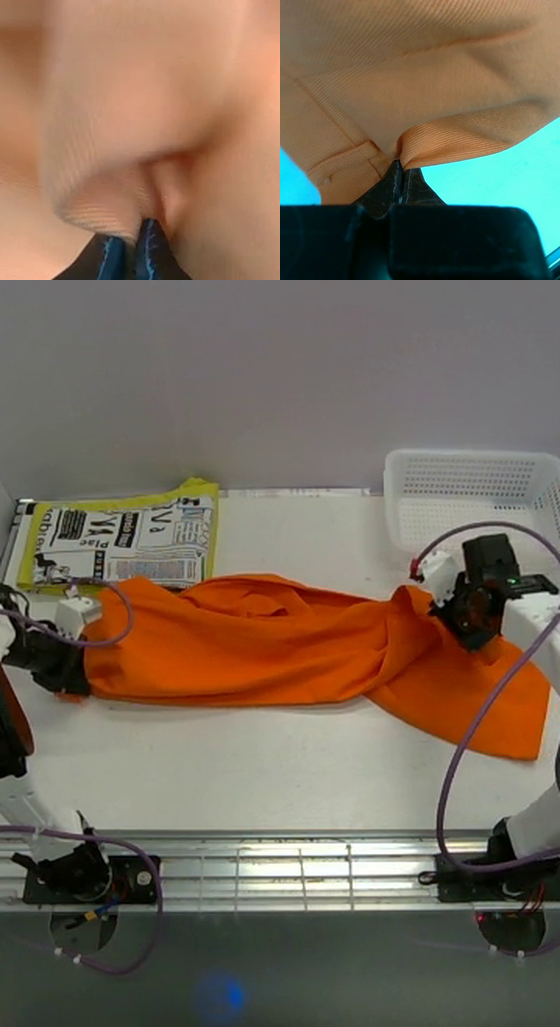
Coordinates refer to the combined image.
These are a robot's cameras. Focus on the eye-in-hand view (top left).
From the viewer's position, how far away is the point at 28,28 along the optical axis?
18.5 cm

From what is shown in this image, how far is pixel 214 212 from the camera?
0.581 ft

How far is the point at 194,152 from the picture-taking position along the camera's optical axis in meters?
0.181

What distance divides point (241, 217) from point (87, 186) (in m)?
0.055

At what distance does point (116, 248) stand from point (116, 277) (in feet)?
0.062

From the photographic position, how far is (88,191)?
0.154 metres

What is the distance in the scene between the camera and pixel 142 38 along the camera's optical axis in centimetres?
16.3

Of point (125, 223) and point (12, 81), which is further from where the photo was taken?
point (12, 81)

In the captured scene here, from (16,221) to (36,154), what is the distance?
0.097ft

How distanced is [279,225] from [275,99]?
43 millimetres

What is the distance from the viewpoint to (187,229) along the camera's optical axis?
174 mm

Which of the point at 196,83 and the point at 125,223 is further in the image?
the point at 196,83

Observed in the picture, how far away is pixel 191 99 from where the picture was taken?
0.173 m

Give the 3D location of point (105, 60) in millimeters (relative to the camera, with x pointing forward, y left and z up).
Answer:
(162, 10, 23)

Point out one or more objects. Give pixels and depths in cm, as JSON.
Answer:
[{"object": "trousers", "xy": [127, 177], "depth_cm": 16.0}]

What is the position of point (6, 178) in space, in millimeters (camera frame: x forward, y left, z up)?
(209, 50, -15)

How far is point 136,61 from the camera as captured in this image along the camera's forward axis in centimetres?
16.4
